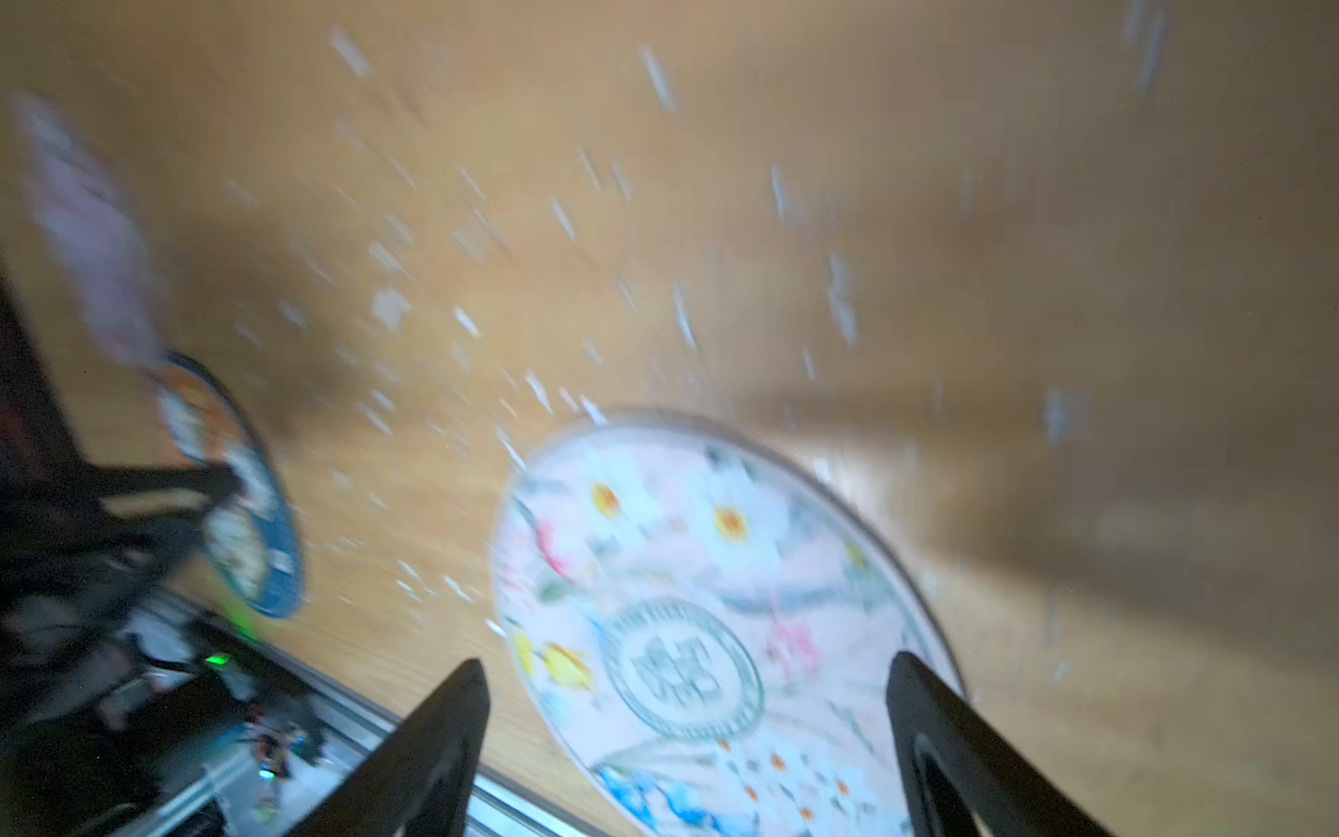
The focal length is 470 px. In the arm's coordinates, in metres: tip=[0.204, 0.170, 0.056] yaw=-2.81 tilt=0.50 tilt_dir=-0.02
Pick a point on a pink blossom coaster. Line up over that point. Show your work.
Pink blossom coaster: pixel (708, 608)
Spot straight below the gripper: (750, 554)
Error right in the picture ~ -0.013 m
Error up in the picture ~ -0.023 m
Picture right, in the arm's axes = (cos(yaw), sin(yaw)) = (cos(-2.81), sin(-2.81)) = (-0.946, -0.326)
Picture up, in the arm's axes = (-sin(yaw), cos(yaw)) = (0.326, -0.946)
Move = error right * picture right + error up * picture up = -0.013 * (-0.946, -0.326) + (-0.023) * (0.326, -0.946) = (0.005, 0.026) m
Goal = tip + move = (0.204, 0.170) + (0.005, 0.026) = (0.209, 0.196) m
Distance to move = sqrt(0.005**2 + 0.026**2) = 0.026 m
Lined up to begin with (within 0.02 m)? 0.026 >= 0.02, so no
